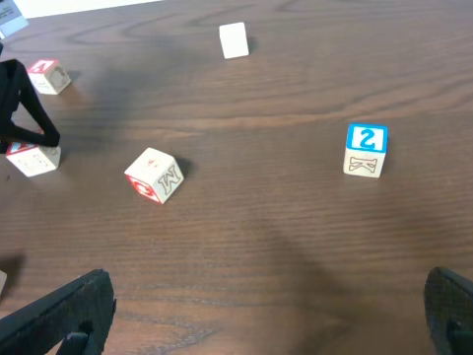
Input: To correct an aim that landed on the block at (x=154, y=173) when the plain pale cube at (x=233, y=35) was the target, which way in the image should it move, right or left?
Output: Right.
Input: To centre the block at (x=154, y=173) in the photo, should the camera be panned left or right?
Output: Left.
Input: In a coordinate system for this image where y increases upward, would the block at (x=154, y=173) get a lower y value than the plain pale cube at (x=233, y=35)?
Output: Yes.
